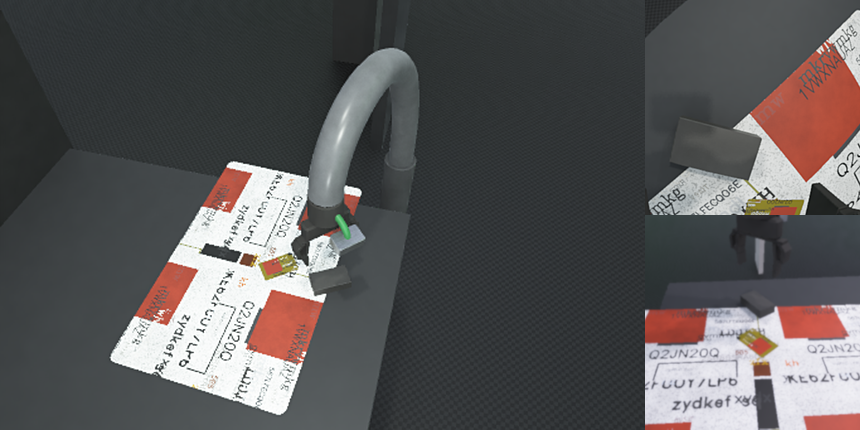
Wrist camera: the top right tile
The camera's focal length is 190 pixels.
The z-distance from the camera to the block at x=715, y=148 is 0.18 m.
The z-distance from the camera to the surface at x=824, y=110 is 0.24 m.
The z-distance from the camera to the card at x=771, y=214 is 0.23 m.
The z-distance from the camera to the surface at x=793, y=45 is 0.23 m.
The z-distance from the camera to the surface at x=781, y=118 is 0.23 m.
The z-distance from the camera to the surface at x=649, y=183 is 0.19 m.
